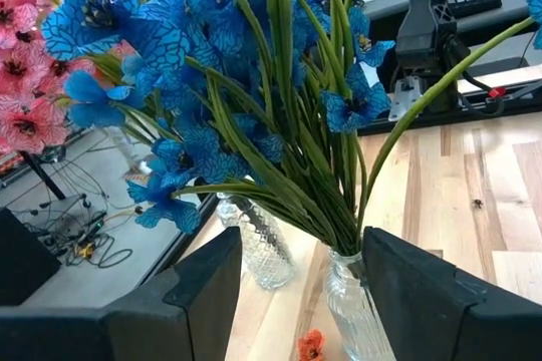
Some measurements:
Which way and how far, on each of its three axes, should the hand travel to reach the blue vase @ column 351, row 302, in millimeters? Reply in plain English.
45 millimetres right, 102 millimetres down and 90 millimetres forward to get there.
